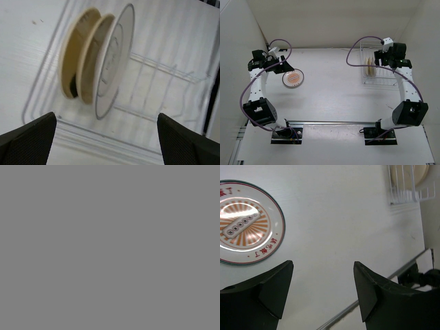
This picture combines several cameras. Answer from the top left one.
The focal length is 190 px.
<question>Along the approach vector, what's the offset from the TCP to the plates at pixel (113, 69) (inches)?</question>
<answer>6</answer>
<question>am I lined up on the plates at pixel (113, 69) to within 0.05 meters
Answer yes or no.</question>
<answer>no</answer>
